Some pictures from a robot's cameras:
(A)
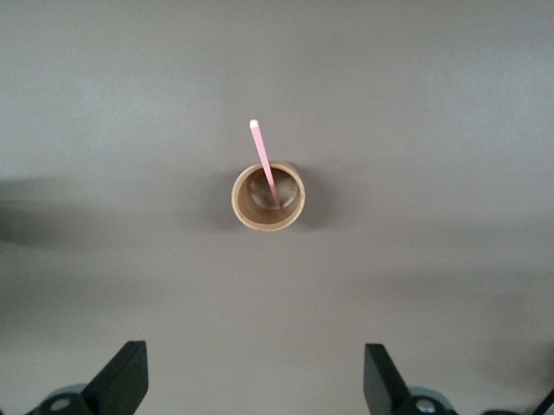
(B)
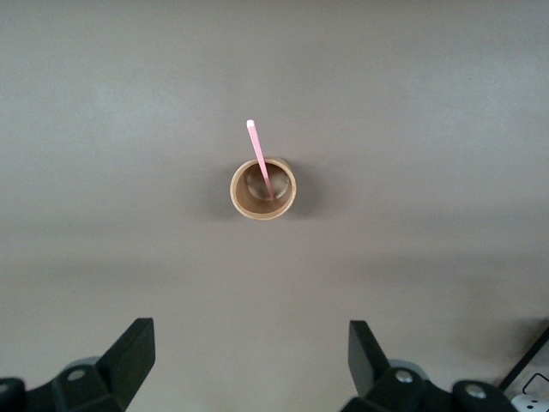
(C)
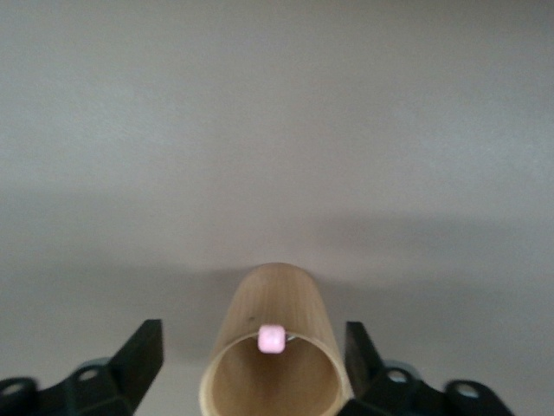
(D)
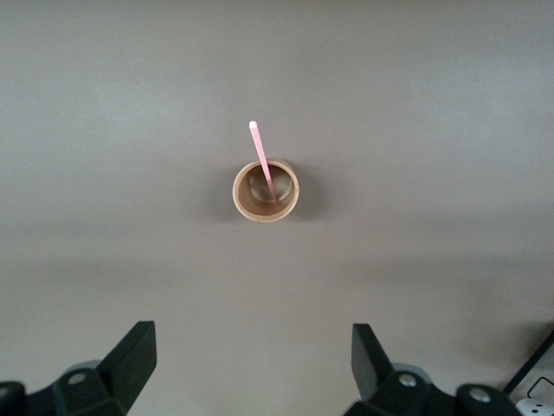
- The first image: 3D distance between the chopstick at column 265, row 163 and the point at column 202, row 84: 200 mm
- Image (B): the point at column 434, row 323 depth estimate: 574 mm
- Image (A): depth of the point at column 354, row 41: 501 mm
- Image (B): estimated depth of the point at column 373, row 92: 506 mm
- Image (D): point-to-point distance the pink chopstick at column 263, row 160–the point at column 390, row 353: 427 mm
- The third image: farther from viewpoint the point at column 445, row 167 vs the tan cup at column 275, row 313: the point at column 445, row 167
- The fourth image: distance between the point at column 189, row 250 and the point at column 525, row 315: 582 mm
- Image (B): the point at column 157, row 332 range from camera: 604 mm
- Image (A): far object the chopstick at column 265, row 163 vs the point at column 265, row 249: the point at column 265, row 249
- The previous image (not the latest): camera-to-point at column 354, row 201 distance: 295 mm
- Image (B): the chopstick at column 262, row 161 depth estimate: 396 mm
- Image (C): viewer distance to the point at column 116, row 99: 285 mm
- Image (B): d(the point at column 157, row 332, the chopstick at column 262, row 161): 405 mm
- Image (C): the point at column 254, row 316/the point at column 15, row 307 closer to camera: the point at column 254, row 316
